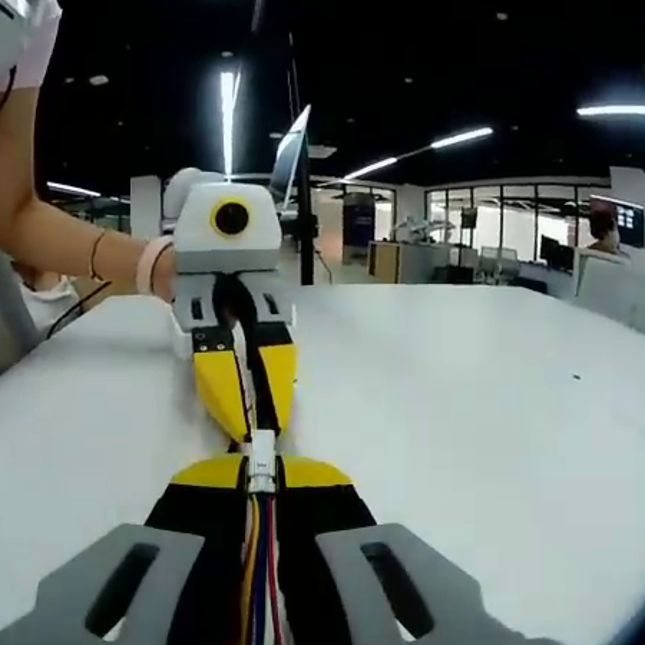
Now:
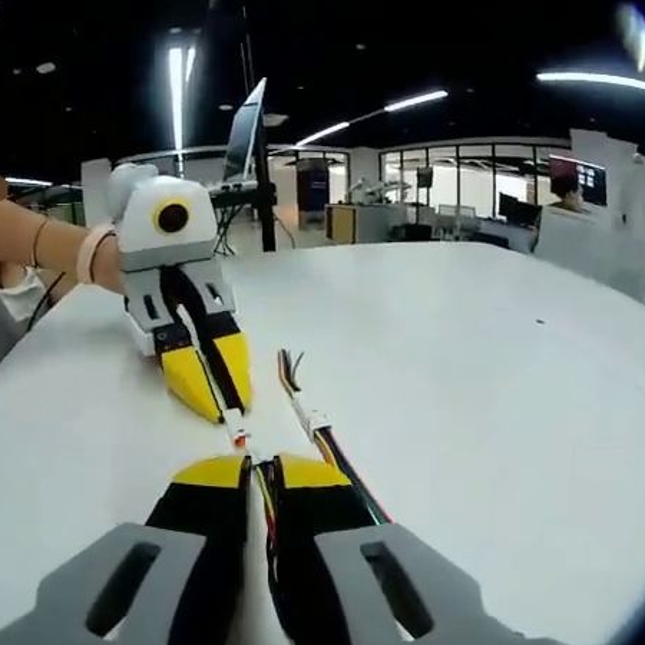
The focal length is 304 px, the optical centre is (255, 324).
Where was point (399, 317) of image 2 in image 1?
[433, 362]
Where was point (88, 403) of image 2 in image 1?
[95, 417]
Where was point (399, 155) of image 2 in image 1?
[444, 194]
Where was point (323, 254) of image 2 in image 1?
[361, 291]
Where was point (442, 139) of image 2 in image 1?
[486, 178]
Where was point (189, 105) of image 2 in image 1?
[238, 130]
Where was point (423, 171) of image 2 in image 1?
[468, 211]
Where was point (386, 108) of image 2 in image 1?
[432, 144]
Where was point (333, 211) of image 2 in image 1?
[377, 248]
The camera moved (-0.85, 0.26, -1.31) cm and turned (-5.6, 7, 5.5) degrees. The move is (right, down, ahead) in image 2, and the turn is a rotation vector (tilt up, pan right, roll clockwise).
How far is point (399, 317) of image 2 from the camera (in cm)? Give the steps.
Match in image 1: (433, 362)
Lens distortion: too large to triangulate
Depth ≈ 29.3 cm
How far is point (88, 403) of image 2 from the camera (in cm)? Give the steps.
Match in image 1: (95, 417)
Lens distortion: too large to triangulate
Depth ≈ 19.1 cm
